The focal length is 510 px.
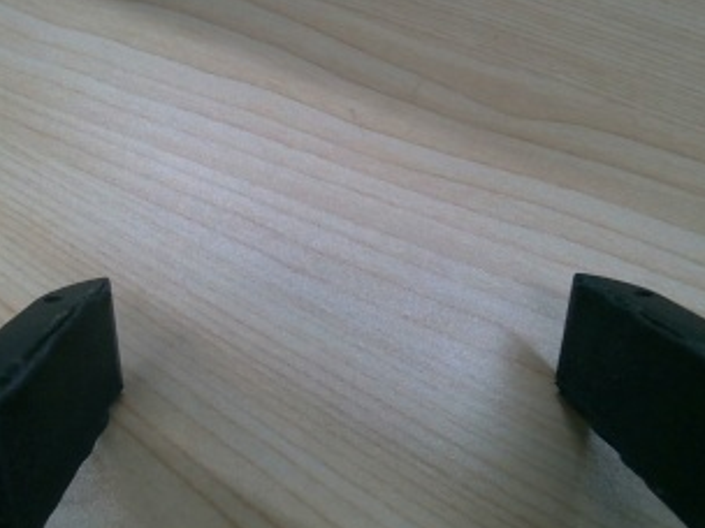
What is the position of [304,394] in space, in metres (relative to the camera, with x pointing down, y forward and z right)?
(0.026, 0.100, -0.010)

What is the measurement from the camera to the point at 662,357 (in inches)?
2.72

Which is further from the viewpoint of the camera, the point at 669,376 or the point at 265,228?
the point at 265,228

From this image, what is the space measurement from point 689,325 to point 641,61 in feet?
0.374

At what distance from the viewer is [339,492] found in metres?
0.092

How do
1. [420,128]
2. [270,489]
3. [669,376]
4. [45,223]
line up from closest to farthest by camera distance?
1. [669,376]
2. [270,489]
3. [45,223]
4. [420,128]

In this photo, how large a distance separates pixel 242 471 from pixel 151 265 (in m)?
0.049

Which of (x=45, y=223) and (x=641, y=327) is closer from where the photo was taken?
(x=641, y=327)

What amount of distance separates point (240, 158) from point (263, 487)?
0.077 m

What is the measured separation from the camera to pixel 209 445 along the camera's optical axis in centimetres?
9.3

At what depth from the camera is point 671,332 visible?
0.069 metres

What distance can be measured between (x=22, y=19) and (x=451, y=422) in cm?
16.4

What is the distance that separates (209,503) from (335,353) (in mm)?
37

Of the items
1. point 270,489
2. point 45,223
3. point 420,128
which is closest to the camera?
point 270,489

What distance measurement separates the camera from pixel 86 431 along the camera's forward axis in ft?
0.235

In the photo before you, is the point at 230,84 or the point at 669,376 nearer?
the point at 669,376

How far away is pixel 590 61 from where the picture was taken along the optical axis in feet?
0.500

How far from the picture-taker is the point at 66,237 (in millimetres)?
110

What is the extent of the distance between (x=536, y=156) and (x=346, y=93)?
0.052 metres

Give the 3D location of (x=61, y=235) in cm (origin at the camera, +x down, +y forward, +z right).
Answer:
(-0.7, 11.0, -6.8)

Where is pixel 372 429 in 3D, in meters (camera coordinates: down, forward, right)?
(0.032, 0.098, 0.003)

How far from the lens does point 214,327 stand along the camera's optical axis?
0.104 metres

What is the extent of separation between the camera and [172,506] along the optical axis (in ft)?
0.287
